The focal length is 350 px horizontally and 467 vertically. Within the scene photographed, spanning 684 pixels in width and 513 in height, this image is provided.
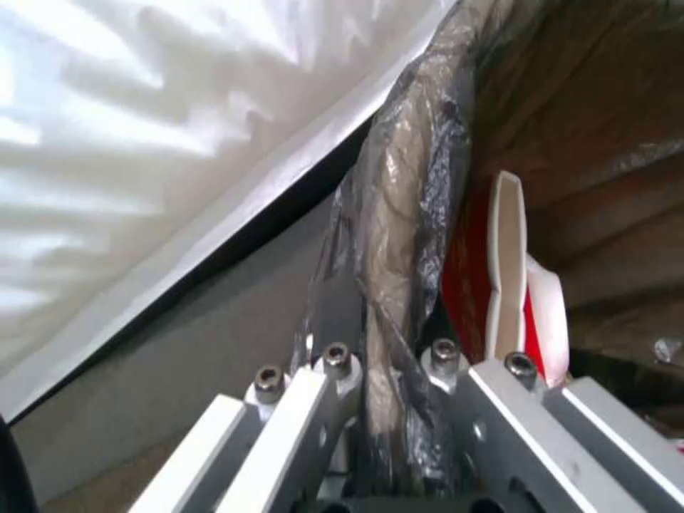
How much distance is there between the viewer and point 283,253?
1.474 feet

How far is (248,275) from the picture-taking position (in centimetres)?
45.4
